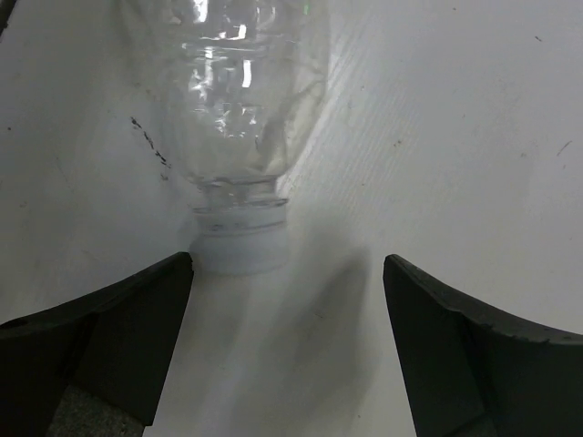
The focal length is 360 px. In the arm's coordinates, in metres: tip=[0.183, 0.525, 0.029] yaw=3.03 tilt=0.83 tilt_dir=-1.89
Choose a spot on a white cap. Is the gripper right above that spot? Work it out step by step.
White cap: at (243, 240)
Going straight down, the gripper lands at: (281, 257)
Offset right in the image: about -0.016 m
Offset up in the image: about 0.008 m
Image right, in the arm's axes = (cos(yaw), sin(yaw)) = (cos(3.03), sin(3.03)) = (-0.994, 0.111)
Image up, in the arm's axes = (-sin(yaw), cos(yaw)) = (-0.111, -0.994)
Move = offset right * image right + offset up * image up = -0.016 * (-0.994, 0.111) + 0.008 * (-0.111, -0.994) = (0.015, -0.010) m
Goal = tip + move = (0.183, 0.525) + (0.015, -0.010) = (0.198, 0.515) m
Distance to move = sqrt(0.015^2 + (-0.010)^2) = 0.018 m
Lined up (within 0.02 m)? 0.018 < 0.02, so yes
